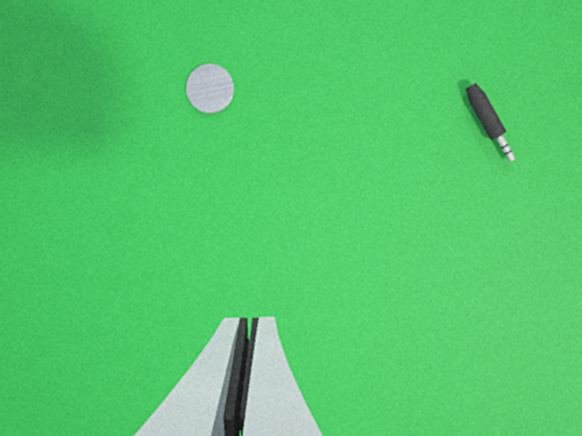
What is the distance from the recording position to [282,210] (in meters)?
0.256

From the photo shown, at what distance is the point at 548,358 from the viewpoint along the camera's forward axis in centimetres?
25.3

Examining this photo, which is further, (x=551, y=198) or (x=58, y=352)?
(x=58, y=352)

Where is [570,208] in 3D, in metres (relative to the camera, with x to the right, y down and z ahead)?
(0.140, -0.005, 0.243)

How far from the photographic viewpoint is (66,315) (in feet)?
0.898

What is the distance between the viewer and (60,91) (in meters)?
0.259

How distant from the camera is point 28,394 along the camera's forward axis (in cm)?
28.2

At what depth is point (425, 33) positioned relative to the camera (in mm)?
240

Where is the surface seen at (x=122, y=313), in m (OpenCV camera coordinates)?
(-0.095, 0.054, 0.271)

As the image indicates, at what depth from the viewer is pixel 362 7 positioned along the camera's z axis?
24.1 cm

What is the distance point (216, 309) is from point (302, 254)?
57 millimetres

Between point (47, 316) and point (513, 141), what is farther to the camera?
point (47, 316)

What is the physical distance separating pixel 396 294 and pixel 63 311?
0.611ft

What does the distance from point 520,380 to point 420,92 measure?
0.160m

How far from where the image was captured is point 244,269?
10.30 inches

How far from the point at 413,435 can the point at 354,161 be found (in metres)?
0.153
